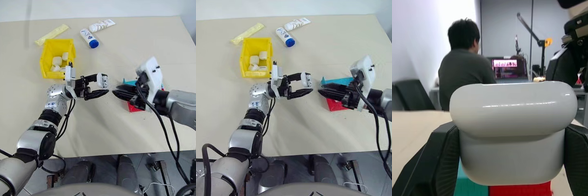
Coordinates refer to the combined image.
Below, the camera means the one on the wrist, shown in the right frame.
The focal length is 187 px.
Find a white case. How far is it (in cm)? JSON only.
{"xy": [513, 128], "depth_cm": 7.7}
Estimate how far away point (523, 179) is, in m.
0.09
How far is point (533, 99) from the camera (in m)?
0.08
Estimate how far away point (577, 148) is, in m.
0.08
